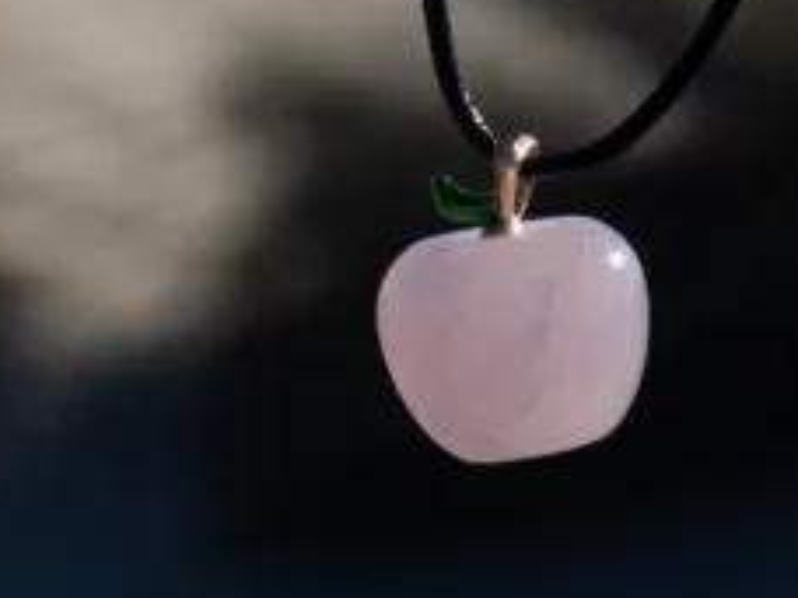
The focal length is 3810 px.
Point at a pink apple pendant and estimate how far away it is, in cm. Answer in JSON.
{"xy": [516, 326], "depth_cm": 28.4}
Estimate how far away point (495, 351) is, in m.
0.284
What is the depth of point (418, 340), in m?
0.286
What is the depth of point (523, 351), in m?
0.284
